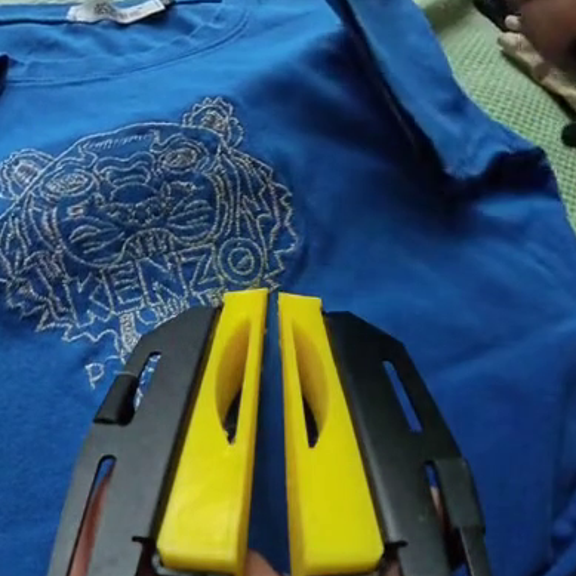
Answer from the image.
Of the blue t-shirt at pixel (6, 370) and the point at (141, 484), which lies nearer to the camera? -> the point at (141, 484)
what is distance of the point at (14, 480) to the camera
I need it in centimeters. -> 12.6 centimeters
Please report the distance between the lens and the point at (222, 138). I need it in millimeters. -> 204 millimeters
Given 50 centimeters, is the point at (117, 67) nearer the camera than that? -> yes
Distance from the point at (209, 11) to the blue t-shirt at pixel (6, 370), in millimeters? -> 283 millimeters
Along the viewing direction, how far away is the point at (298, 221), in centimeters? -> 20.4 centimeters
